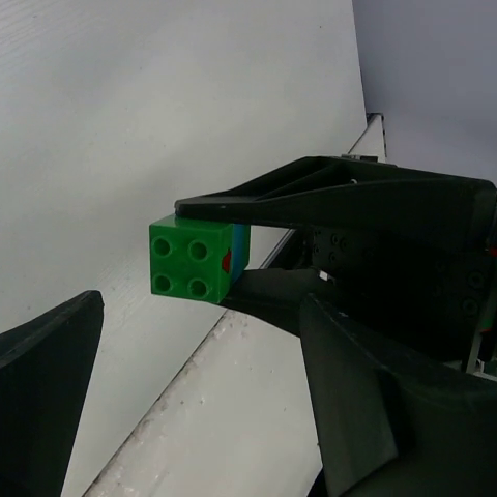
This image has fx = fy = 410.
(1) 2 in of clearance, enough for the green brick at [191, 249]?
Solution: yes
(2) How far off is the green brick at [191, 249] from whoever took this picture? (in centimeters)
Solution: 16.4 cm
